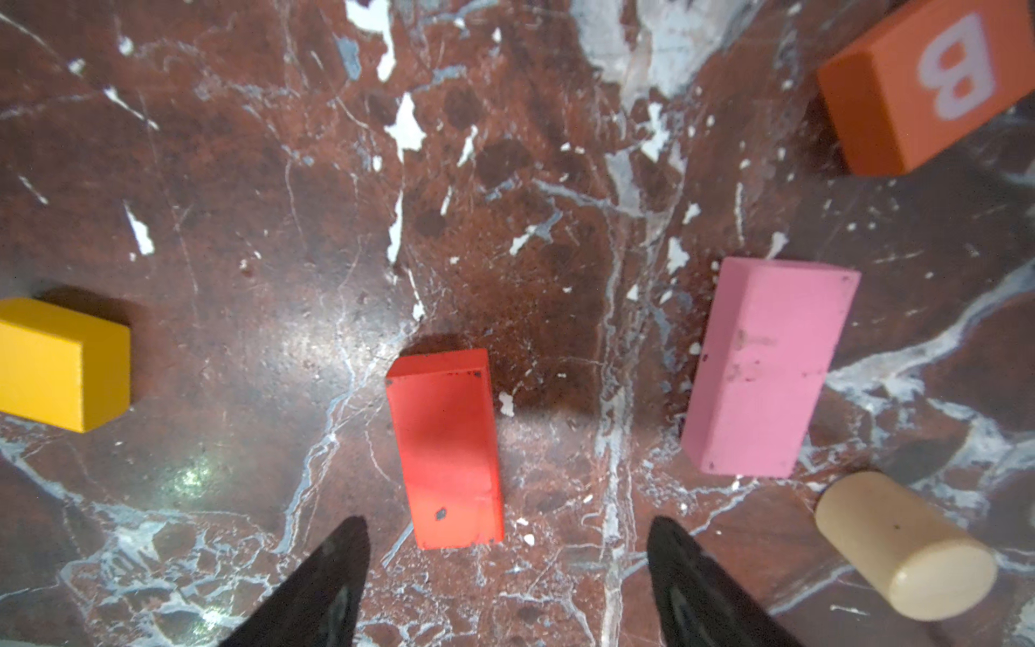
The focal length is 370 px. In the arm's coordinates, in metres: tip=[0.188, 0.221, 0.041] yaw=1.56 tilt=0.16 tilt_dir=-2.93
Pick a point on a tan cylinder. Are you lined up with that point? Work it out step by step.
Tan cylinder: at (925, 564)
Where the gripper would land: (502, 475)
Offset right in the picture: about 0.121 m
Offset up in the picture: about -0.016 m
Picture right, in the arm's axes = (cos(yaw), sin(yaw)) = (cos(1.56), sin(1.56)) = (0.011, 1.000)
Picture up, in the arm's axes = (-sin(yaw), cos(yaw)) = (-1.000, 0.011)
Move = offset right * picture right + offset up * picture up = 0.121 * (0.011, 1.000) + (-0.016) * (-1.000, 0.011) = (0.017, 0.121) m
New position = tip + move = (0.188, 0.221) + (0.017, 0.121) = (0.205, 0.342) m
Length of the move = sqrt(0.017^2 + 0.121^2) = 0.122 m
Lined up (within 0.02 m)? 0.122 >= 0.02, so no
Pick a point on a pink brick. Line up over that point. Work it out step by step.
Pink brick: at (781, 304)
Where the gripper would land: (502, 475)
Offset right in the picture: about 0.073 m
Offset up in the picture: about 0.053 m
Picture right, in the arm's axes = (cos(yaw), sin(yaw)) = (cos(1.56), sin(1.56)) = (0.011, 1.000)
Picture up, in the arm's axes = (-sin(yaw), cos(yaw)) = (-1.000, 0.011)
Move = offset right * picture right + offset up * picture up = 0.073 * (0.011, 1.000) + 0.053 * (-1.000, 0.011) = (-0.052, 0.074) m
New position = tip + move = (0.188, 0.221) + (-0.052, 0.074) = (0.136, 0.295) m
Length of the move = sqrt((-0.052)^2 + 0.074^2) = 0.090 m
Lined up to begin with (within 0.02 m)? 0.090 >= 0.02, so no
